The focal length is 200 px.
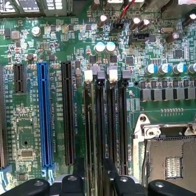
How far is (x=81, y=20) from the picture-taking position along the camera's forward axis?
0.186 m

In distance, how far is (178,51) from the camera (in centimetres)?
19.7

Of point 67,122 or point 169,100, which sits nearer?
point 67,122

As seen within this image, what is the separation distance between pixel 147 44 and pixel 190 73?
49 millimetres

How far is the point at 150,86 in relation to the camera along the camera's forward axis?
0.193 m

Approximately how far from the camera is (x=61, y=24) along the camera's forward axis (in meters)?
0.184

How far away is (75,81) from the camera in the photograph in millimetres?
184

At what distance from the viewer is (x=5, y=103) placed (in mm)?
176

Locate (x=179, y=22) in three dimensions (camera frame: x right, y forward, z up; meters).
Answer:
(0.076, 0.199, 0.070)

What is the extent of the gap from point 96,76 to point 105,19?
4.9cm

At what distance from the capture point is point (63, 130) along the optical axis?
0.183 metres

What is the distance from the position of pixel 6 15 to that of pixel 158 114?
0.540 feet

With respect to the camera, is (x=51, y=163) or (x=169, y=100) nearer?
(x=51, y=163)

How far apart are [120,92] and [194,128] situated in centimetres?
7.7

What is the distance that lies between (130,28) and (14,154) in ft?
0.514

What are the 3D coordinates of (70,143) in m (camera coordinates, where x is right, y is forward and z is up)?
(-0.024, 0.176, -0.041)

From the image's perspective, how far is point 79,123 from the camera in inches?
7.25

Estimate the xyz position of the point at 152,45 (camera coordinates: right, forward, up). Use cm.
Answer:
(5.0, 19.5, 4.8)

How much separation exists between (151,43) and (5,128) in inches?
6.12

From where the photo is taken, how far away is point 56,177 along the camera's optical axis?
0.598 feet
